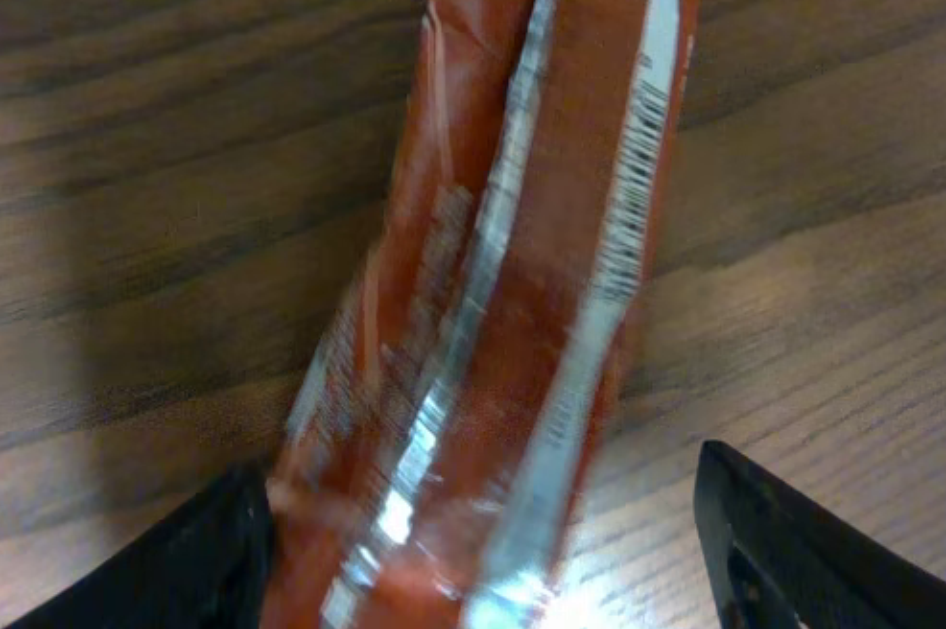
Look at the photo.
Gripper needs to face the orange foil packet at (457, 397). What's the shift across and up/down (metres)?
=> left: 0.001 m, then up: 0.018 m
